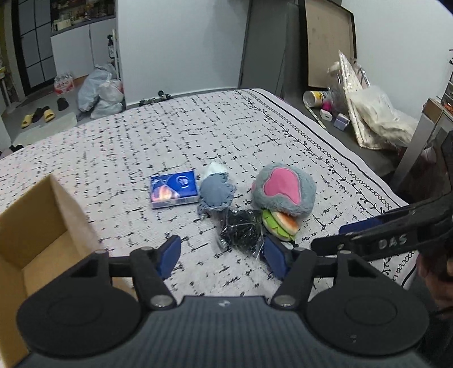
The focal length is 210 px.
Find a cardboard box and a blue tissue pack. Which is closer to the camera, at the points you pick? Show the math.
Cardboard box: at (46, 233), depth ≈ 22.0 cm
Blue tissue pack: at (172, 189), depth ≈ 31.1 cm
Depths: 22.0 < 31.1
Closer to the camera: cardboard box
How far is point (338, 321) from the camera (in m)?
0.045
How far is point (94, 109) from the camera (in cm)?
130.8
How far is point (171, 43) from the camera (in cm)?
116.9
